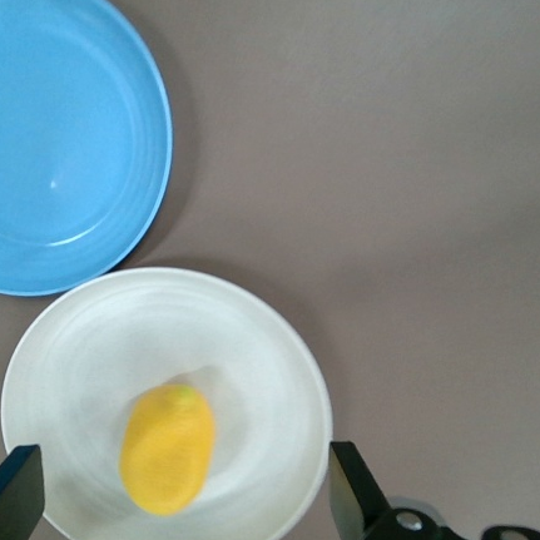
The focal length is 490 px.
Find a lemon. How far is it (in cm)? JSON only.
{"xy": [169, 439], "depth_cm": 29.7}
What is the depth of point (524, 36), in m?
0.291
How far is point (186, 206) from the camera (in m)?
0.324
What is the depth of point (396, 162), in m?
0.311
